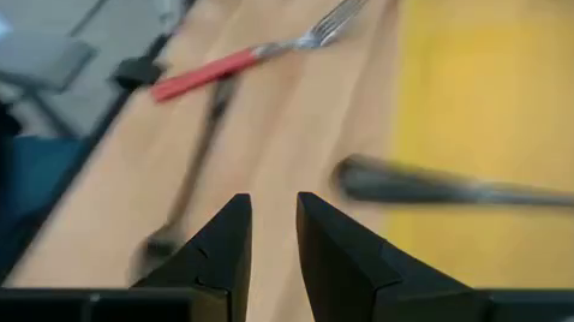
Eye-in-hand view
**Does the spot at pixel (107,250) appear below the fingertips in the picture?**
Yes.

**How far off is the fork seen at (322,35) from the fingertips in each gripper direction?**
The gripper-frame move from the fingertips to the fork seen at (322,35) is 5.4 cm to the right, 2.5 cm up and 22.5 cm forward.

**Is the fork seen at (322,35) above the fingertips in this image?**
Yes.

